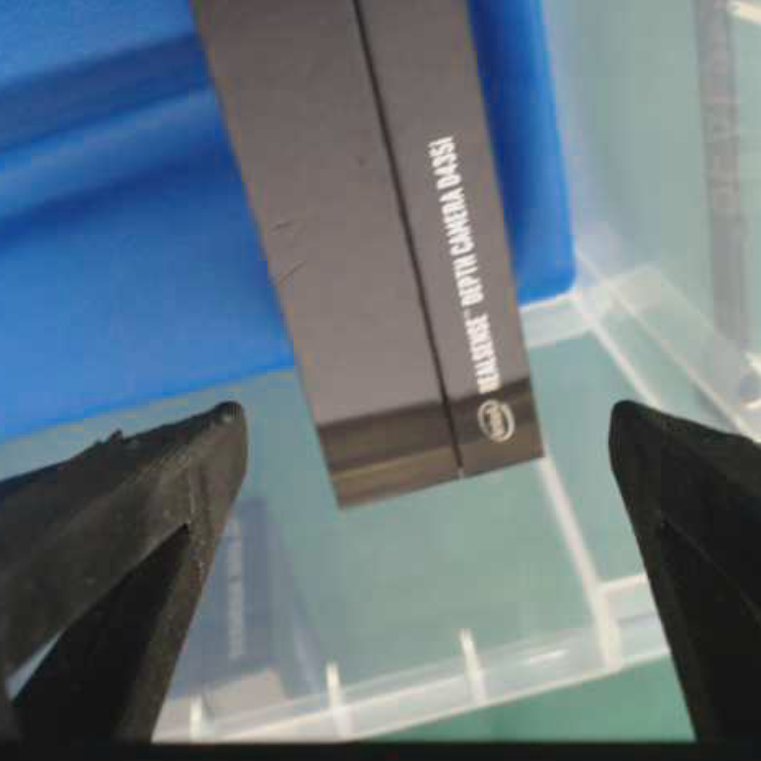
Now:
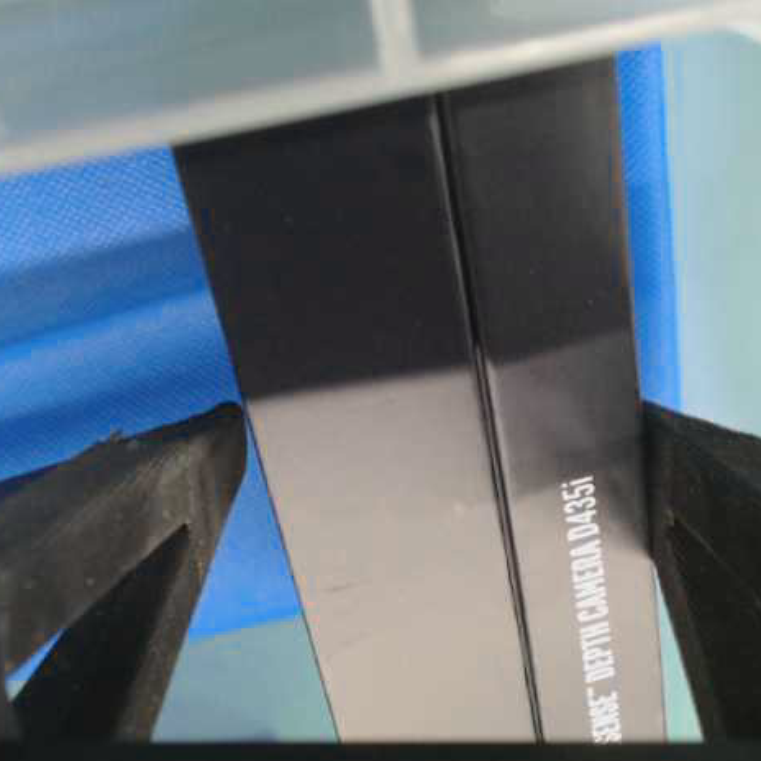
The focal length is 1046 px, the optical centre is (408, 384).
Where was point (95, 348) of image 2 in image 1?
[111, 141]
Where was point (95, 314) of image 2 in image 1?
[110, 112]
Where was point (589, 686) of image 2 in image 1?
[466, 308]
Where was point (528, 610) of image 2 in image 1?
[416, 246]
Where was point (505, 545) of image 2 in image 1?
[396, 193]
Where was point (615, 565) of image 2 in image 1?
[474, 210]
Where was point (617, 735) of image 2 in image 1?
[490, 353]
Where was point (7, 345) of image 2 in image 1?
[44, 139]
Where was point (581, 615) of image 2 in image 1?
[454, 251]
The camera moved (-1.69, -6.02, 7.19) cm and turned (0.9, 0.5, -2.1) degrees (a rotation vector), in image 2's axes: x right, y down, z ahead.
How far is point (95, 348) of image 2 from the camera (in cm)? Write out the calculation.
Match in image 1: (111, 141)
Lens distortion: small
Corrected for the turn = (111, 141) rotated by (-0.9, -0.5, 2.1) degrees = (111, 147)
Shift in y = 147 - 348 = -201 px
Pixels from centre = 147 - 384 = -237 px
Depth = (focal length * move down - pixels from centre * move ahead) / shift = (1046 * (-6.02) - (-237) * 7.19) / (-201) = (-6296.92 - (-1704.03)) / (-201) = -4592.89 / (-201) = 22.9 cm
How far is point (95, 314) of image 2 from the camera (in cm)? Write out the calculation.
Match in image 1: (110, 112)
Lens distortion: small
Corrected for the turn = (110, 112) rotated by (-0.9, -0.5, 2.1) degrees = (111, 118)
Shift in y = 118 - 314 = -196 px
Pixels from centre = 118 - 384 = -266 px
Depth = (focal length * move down - pixels from centre * move ahead) / shift = (1046 * (-6.02) - (-266) * 7.19) / (-196) = (-6296.92 - (-1912.54)) / (-196) = -4384.38 / (-196) = 22.4 cm
